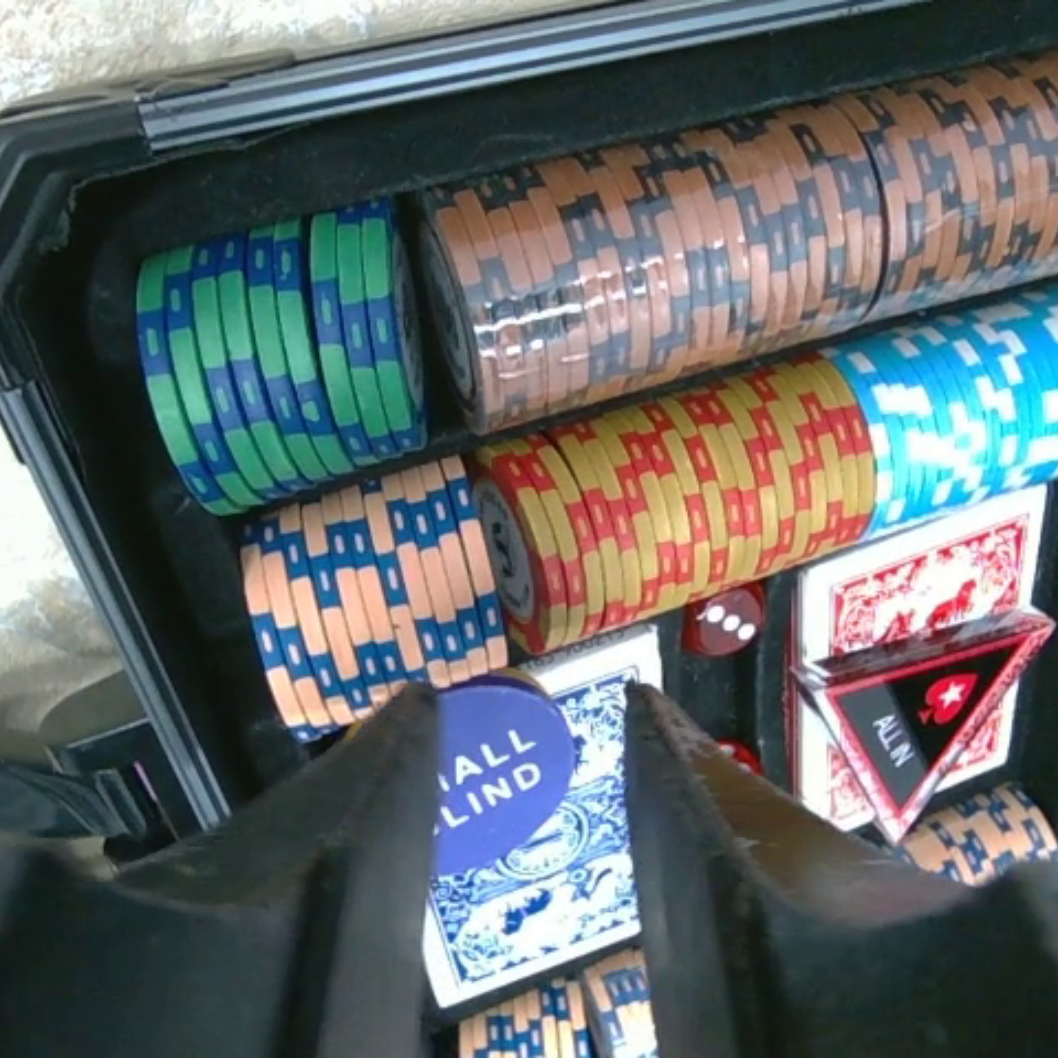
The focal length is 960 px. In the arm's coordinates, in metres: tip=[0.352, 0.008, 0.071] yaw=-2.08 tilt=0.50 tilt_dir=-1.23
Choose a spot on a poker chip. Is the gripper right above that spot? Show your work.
Poker chip: at (276, 307)
Going straight down, the gripper lands at: (501, 659)
Offset right in the picture ≈ -0.031 m
Offset up in the picture ≈ 0.061 m
Picture right, in the arm's axes = (cos(yaw), sin(yaw)) = (cos(-2.08), sin(-2.08)) = (-0.487, -0.873)
Picture up, in the arm's axes = (-sin(yaw), cos(yaw)) = (0.873, -0.487)
Move = offset right · picture right + offset up · picture up = -0.031 · (-0.487, -0.873) + 0.061 · (0.873, -0.487) = (0.068, -0.003) m
Target = tip + move = (0.352, 0.008) + (0.068, -0.003) = (0.420, 0.005) m
Distance to move = √(0.068² + (-0.003)²) = 0.068 m
Lined up (within 0.02 m)? 0.068 ≥ 0.02, so no
